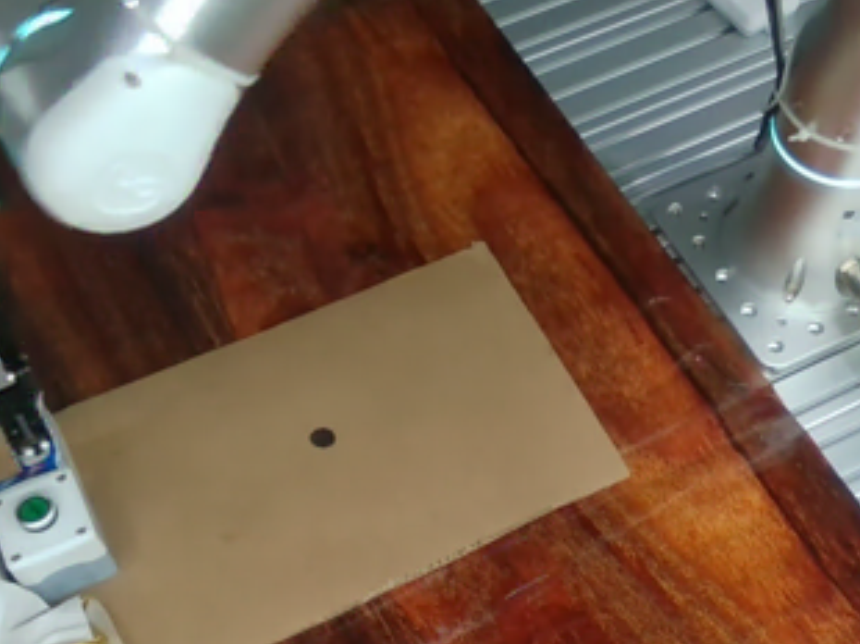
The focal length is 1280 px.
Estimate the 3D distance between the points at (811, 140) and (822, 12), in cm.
10.8
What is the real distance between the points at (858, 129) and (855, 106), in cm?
2.4
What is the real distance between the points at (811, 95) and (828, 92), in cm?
1.8
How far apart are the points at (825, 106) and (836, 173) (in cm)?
6.9
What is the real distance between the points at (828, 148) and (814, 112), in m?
0.035
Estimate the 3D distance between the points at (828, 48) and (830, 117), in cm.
5.9
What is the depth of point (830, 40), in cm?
97.7
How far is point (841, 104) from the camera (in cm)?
100.8
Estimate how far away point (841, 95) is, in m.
1.001
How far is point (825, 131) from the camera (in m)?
1.037
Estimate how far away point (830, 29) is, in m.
0.972
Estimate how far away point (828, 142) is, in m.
1.045
